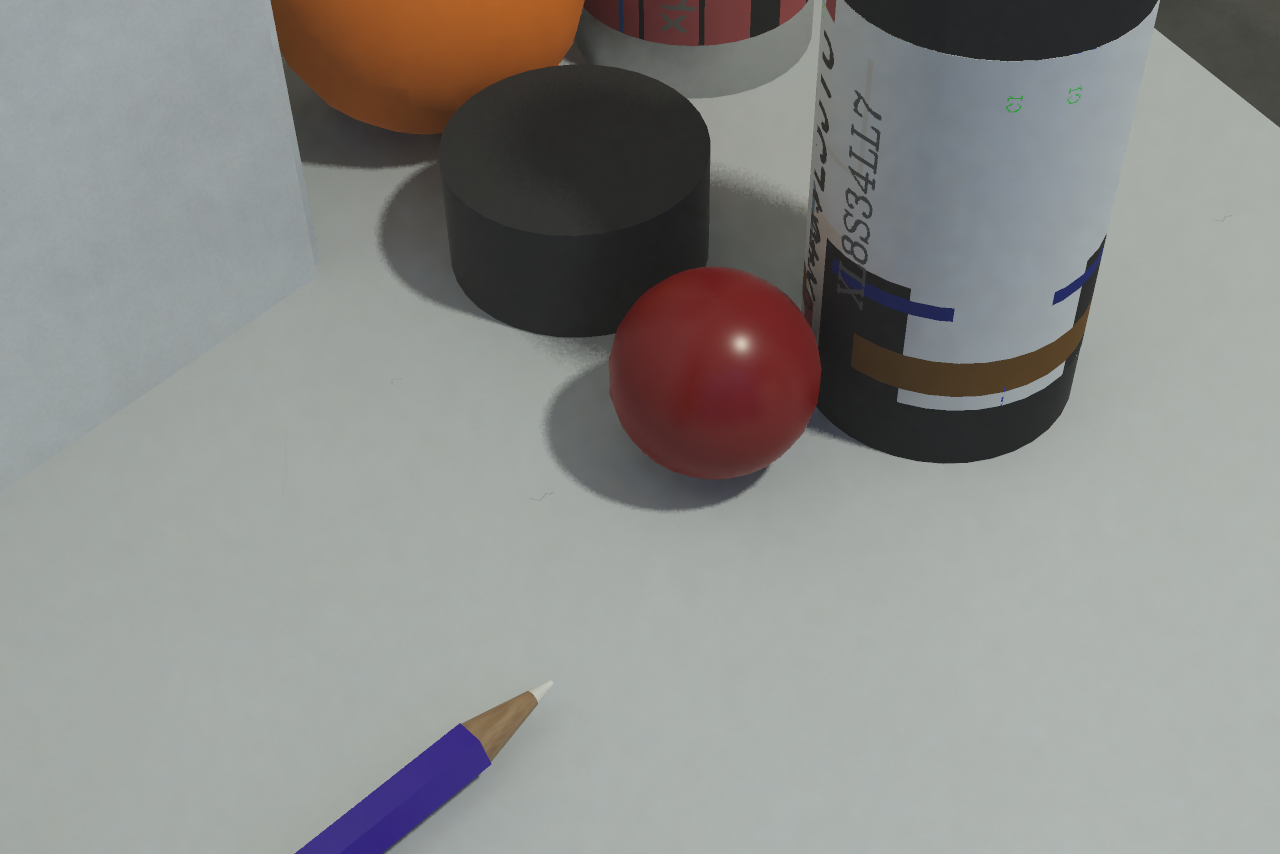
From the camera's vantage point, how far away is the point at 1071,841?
0.30 m

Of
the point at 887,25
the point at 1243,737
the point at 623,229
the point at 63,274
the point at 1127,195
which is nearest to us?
the point at 887,25

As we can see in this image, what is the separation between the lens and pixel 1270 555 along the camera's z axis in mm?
337

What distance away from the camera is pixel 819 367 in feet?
1.11

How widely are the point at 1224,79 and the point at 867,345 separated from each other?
129.9cm

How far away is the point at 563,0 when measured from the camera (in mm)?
396

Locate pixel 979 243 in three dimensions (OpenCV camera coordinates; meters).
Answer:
(0.058, -0.031, 0.312)

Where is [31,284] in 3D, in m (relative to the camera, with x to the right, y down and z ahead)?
(-0.110, -0.026, 0.333)

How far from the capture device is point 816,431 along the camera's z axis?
0.36 metres

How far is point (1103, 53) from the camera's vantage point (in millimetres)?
289

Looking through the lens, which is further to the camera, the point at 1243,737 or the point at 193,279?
the point at 193,279

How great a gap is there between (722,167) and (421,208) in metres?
0.07

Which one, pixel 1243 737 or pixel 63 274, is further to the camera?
pixel 63 274

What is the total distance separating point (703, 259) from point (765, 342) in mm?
66

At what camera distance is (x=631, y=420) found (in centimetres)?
33.5

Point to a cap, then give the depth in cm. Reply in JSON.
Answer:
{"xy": [574, 195], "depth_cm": 36.6}

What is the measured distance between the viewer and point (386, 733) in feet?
1.03

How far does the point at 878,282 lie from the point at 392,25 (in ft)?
0.40
